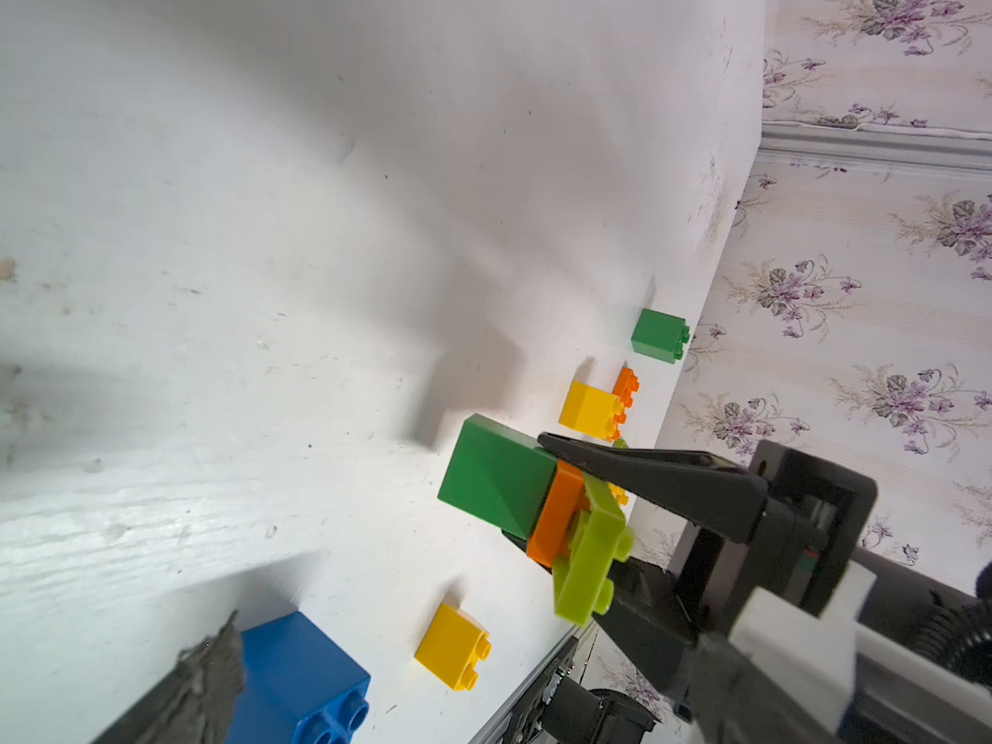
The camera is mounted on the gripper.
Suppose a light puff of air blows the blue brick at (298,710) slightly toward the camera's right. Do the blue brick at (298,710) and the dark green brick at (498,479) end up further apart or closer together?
closer together
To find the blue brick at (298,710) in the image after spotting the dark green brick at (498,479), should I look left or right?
left
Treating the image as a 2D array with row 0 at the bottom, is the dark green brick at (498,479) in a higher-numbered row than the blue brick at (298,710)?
yes
